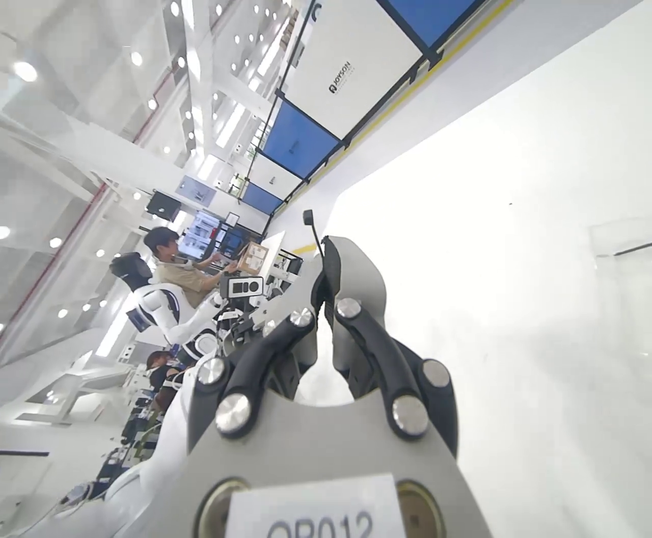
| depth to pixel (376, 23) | 1860 mm |
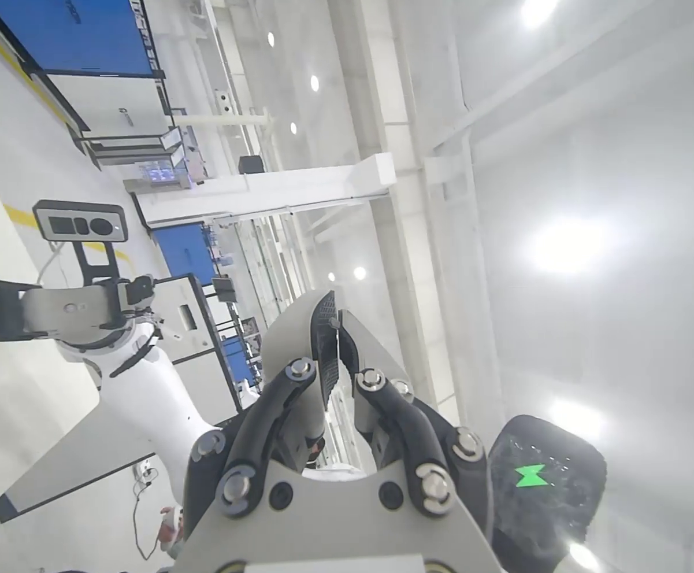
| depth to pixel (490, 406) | 3116 mm |
